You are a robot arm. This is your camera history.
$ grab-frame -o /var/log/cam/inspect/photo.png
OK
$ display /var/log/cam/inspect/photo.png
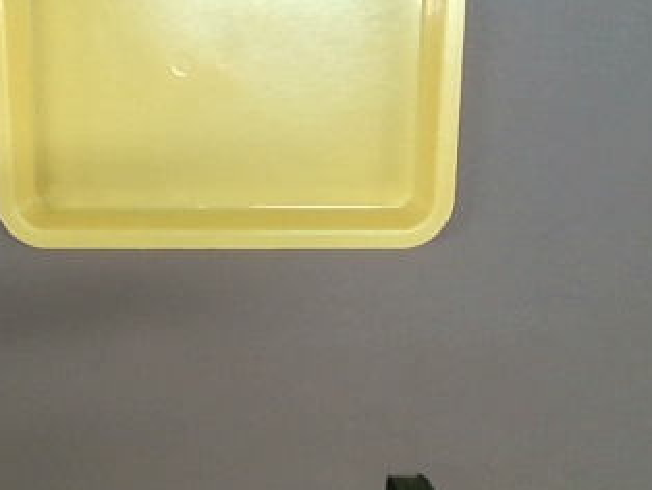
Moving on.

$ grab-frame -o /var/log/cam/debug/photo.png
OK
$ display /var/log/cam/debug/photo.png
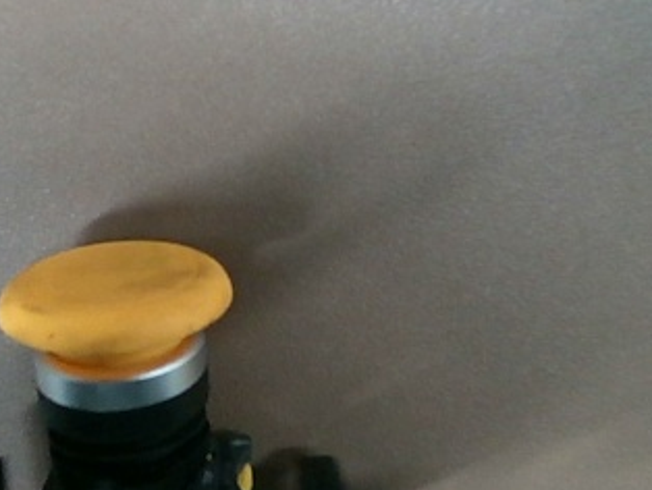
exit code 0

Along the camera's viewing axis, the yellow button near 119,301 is 127mm out.
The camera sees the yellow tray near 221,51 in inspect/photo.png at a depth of 573mm.
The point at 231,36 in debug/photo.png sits 140mm from the camera.
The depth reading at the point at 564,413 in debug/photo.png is 164mm.
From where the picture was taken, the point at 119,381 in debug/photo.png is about 125mm away.
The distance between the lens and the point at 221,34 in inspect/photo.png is 570mm.
